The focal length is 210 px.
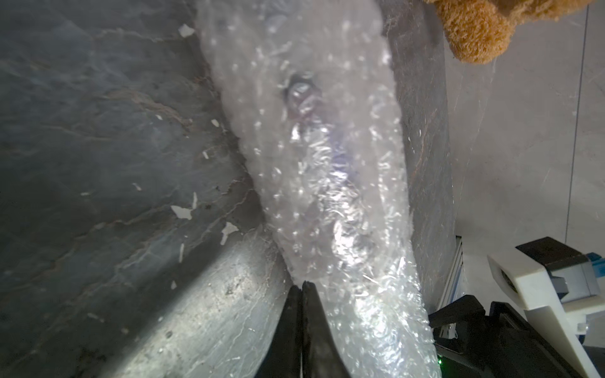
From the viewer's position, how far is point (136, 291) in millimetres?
83

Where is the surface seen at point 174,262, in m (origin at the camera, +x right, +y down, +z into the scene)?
(-0.055, 0.033, 0.092)

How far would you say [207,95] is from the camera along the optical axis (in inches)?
3.96

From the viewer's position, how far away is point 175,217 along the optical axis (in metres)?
0.092

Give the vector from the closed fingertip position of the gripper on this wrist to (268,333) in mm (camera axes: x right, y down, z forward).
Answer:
(-19, 35, 33)

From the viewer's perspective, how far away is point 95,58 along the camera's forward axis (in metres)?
0.074

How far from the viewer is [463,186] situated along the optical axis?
0.520 m

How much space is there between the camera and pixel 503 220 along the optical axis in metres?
0.499

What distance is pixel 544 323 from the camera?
0.162 meters

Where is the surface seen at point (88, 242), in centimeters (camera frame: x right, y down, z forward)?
(-7.4, 2.0, 7.3)

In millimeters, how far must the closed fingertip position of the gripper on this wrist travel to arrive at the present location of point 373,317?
37

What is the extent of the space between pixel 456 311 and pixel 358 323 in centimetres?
17.5

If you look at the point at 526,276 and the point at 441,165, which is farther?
the point at 441,165

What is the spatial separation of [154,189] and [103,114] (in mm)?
30

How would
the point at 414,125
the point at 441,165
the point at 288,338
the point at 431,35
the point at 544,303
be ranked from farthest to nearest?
the point at 441,165, the point at 431,35, the point at 414,125, the point at 544,303, the point at 288,338

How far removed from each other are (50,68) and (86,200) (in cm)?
4.0

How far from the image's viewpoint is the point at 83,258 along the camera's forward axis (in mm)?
72

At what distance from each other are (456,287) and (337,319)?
1.953ft

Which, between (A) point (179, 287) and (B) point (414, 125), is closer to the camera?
(A) point (179, 287)

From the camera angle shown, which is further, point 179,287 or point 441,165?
point 441,165

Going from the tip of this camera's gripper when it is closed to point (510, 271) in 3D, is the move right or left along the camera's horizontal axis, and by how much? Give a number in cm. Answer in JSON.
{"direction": "right", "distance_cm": 15.2}

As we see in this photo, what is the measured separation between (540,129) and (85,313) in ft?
2.090

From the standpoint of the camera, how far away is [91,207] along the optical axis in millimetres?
74

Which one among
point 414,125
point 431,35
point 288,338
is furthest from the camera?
point 431,35

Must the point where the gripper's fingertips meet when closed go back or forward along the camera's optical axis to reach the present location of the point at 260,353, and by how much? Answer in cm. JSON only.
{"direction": "forward", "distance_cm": 2.9}

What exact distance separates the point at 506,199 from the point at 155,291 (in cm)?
65.4

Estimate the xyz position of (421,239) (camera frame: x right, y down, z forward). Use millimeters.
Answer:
(189, 84, 332)
